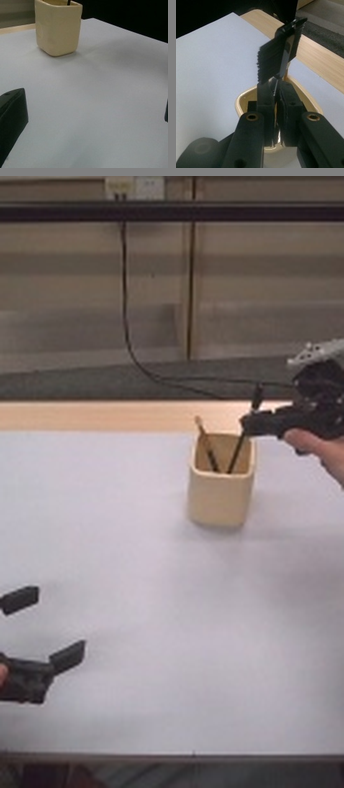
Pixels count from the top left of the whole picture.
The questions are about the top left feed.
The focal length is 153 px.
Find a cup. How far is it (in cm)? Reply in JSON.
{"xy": [57, 27], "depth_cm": 30.6}
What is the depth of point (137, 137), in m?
0.206
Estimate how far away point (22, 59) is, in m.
0.327
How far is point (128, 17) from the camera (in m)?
0.919
